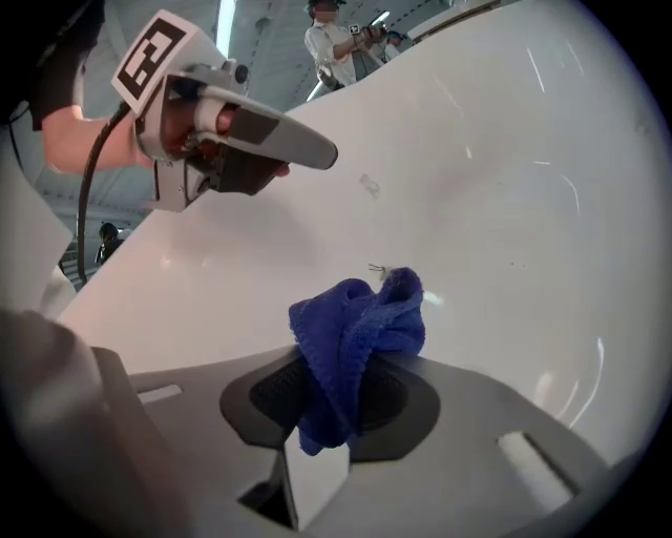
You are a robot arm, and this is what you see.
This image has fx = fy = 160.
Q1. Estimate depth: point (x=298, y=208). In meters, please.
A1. Point (x=298, y=208) sits about 0.257 meters away.

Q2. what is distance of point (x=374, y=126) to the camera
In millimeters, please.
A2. Looks like 352 millimeters.

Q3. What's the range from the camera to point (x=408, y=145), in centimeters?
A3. I'd estimate 39.6 centimeters.

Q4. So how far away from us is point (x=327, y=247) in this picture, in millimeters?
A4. Approximately 270 millimeters.

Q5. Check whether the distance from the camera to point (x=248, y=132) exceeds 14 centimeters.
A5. no

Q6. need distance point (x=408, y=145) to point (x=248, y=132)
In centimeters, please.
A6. Approximately 52.1 centimeters.

